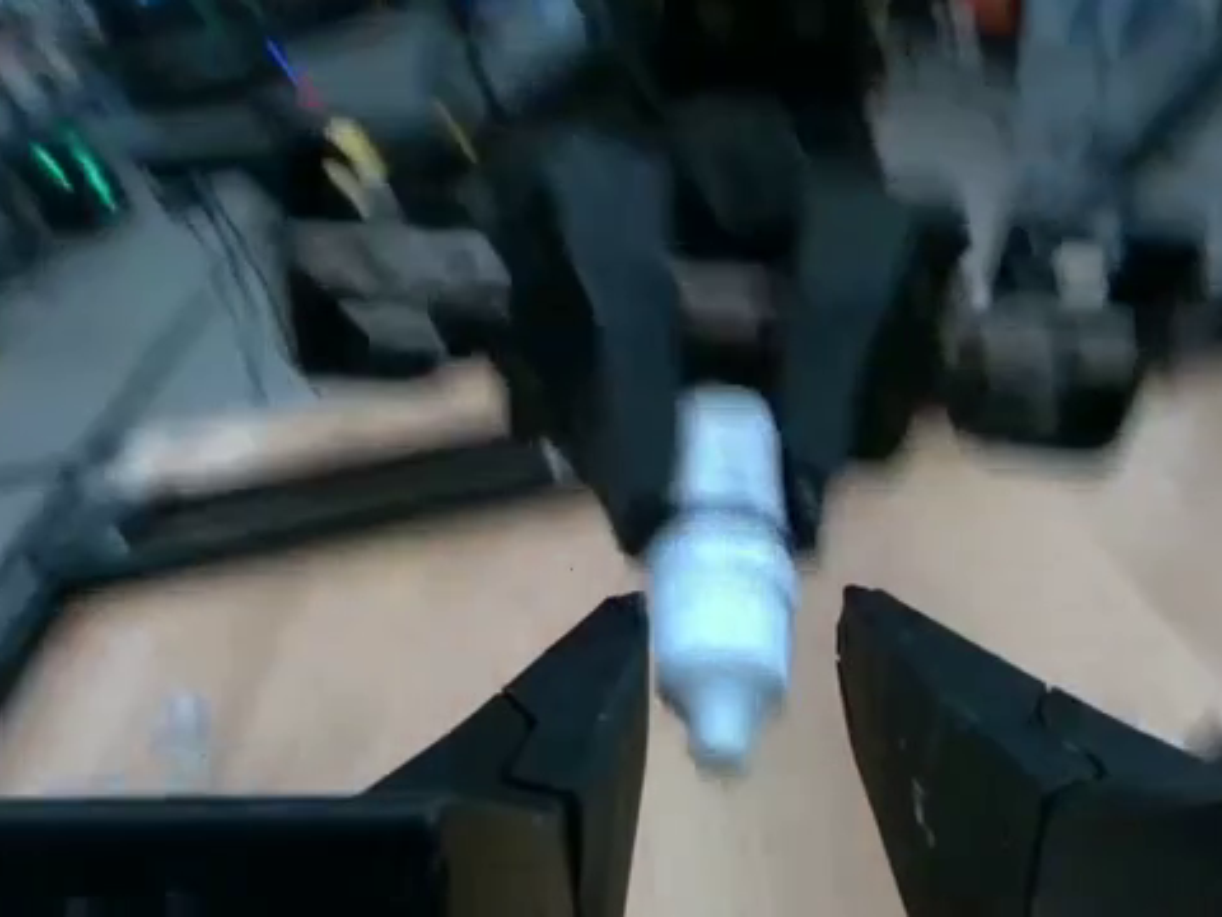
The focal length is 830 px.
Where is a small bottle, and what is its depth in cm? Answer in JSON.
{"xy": [719, 561], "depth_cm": 8.9}
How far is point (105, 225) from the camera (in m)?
4.08
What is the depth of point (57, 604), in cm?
44.5
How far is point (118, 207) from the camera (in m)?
4.24
